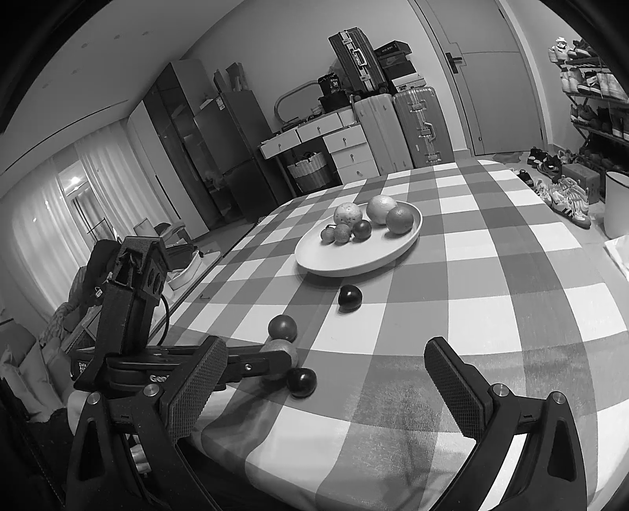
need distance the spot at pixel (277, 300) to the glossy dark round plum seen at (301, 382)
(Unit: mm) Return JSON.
{"value_mm": 167}
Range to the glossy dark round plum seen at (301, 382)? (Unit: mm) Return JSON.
{"value_mm": 187}
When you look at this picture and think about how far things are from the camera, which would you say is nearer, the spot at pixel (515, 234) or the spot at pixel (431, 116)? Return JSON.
{"value": "spot at pixel (515, 234)"}
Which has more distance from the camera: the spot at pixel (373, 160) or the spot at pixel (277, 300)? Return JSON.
{"value": "spot at pixel (373, 160)"}
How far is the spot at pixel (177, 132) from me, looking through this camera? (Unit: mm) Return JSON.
{"value_mm": 2318}
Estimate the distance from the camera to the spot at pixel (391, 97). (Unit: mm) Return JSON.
{"value_mm": 1684}
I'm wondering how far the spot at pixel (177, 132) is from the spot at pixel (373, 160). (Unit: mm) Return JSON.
{"value_mm": 2521}
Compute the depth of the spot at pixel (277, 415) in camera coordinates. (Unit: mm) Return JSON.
{"value_mm": 184}
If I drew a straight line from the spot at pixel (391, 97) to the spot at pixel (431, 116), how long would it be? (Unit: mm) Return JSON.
{"value_mm": 398}
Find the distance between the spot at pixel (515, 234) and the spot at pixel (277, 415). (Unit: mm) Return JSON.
{"value_mm": 350}
